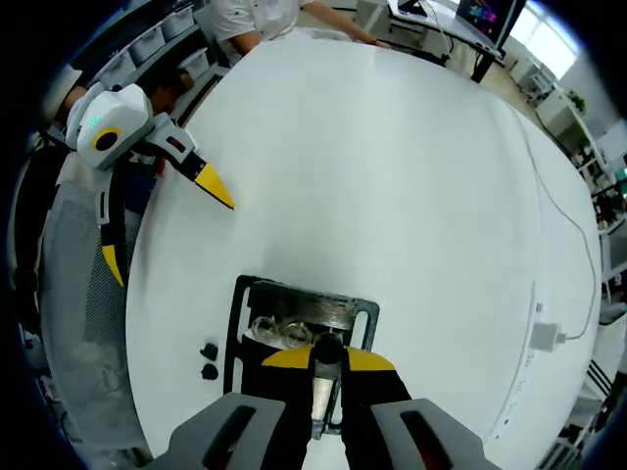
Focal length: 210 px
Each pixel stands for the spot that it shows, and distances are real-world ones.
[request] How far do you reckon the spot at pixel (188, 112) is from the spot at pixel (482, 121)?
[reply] approx. 184.4 centimetres
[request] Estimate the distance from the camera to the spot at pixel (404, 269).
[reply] approx. 19.3 centimetres
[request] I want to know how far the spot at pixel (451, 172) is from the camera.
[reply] approx. 21.4 centimetres
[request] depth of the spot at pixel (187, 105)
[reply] approx. 104.1 centimetres
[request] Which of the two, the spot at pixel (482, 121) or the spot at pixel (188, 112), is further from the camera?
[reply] the spot at pixel (188, 112)
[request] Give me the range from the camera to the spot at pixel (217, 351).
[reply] approx. 17.5 centimetres
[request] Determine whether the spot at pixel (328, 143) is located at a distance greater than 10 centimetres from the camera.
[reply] yes
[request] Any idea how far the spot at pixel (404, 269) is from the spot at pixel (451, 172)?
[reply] approx. 14.4 centimetres
